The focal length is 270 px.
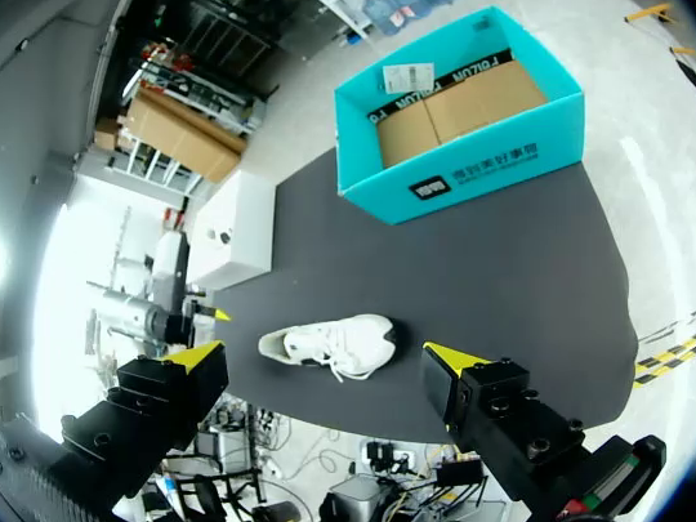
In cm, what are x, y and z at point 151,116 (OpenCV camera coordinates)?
(-239.8, -178.4, 237.1)

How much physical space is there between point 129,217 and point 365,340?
15.547 ft

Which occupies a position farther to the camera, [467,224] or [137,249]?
[137,249]

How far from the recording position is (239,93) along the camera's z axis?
3.006 meters

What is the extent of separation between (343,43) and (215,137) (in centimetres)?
202.2

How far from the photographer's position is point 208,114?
2.800 meters

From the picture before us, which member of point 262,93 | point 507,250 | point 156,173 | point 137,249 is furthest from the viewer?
point 156,173

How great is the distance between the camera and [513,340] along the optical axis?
1.126 ft

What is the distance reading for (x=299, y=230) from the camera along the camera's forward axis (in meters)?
0.734

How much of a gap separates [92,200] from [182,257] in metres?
3.682

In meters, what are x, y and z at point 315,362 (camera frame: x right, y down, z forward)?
(-0.062, 0.203, 0.514)

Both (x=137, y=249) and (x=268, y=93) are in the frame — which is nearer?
(x=268, y=93)

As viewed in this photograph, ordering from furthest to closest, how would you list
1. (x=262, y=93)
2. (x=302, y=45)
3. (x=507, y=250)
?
(x=262, y=93) → (x=302, y=45) → (x=507, y=250)

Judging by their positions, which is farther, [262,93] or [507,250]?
[262,93]

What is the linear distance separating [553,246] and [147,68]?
12.398ft

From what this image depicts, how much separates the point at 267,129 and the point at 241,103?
29.45 inches

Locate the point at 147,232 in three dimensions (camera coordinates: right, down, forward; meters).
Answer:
(-3.481, -0.468, 3.815)

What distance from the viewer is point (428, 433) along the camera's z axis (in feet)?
1.261

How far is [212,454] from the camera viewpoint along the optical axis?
153.8 centimetres

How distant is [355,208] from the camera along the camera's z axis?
61.6 cm

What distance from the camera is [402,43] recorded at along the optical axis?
67.85 inches

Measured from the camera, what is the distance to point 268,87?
3370 mm

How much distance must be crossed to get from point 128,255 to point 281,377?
4.401m
